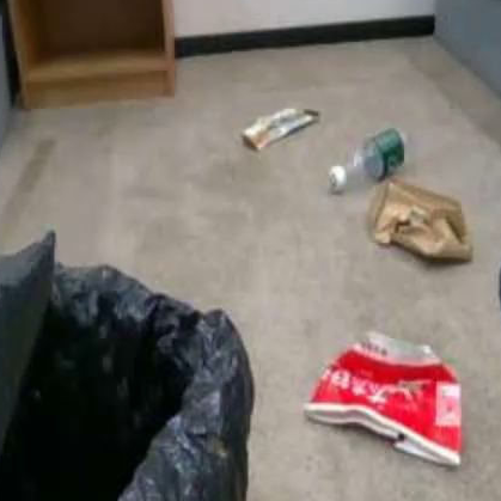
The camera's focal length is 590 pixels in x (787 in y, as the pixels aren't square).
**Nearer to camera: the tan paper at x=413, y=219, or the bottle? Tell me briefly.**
Closer: the tan paper

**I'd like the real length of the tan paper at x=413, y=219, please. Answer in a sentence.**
I'd say 6.2 inches.

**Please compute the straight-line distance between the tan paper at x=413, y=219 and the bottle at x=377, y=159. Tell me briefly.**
Roughly 7.8 inches in a straight line.

